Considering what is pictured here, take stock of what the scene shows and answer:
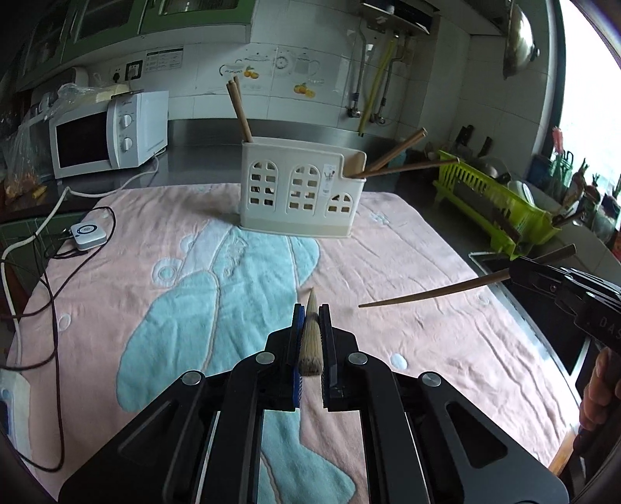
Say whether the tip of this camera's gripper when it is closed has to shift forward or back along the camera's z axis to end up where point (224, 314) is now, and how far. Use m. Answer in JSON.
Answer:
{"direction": "forward", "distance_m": 0.114}

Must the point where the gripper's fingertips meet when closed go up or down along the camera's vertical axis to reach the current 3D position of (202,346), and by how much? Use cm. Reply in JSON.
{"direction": "down", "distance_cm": 6.1}

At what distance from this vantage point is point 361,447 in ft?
0.495

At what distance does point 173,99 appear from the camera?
0.743 m

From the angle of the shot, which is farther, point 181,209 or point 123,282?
point 181,209

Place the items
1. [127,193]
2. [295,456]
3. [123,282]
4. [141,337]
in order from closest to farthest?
[295,456] < [141,337] < [123,282] < [127,193]

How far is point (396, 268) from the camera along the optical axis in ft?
1.206

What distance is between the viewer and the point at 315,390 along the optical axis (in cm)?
19.5

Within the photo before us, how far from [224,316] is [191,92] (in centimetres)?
99.4

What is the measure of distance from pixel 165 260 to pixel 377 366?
31.6 centimetres

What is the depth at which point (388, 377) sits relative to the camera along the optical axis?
6.9 cm

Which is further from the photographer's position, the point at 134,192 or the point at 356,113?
the point at 356,113

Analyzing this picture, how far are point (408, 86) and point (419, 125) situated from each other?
24.0 cm

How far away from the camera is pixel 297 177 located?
339 mm

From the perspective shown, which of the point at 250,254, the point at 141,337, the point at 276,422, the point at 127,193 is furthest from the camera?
the point at 127,193

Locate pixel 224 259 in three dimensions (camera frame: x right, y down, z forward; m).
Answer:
(-0.124, 0.012, 0.318)

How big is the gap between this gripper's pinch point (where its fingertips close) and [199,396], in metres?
0.082

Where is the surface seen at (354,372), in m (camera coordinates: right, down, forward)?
(0.014, 0.041, 0.073)

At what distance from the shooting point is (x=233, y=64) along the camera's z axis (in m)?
0.734

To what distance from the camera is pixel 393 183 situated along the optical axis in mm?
844

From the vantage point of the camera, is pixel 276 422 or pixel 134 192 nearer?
pixel 276 422

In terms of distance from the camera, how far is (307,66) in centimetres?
81.5

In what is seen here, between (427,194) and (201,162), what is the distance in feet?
2.698

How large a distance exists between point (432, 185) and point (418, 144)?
222 millimetres

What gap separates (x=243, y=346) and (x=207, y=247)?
17.3cm

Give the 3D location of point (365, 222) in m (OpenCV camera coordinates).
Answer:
(0.108, -0.057, 0.479)

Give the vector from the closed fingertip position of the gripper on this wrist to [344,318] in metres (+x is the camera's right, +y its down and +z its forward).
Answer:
(0.036, 0.045, 0.139)
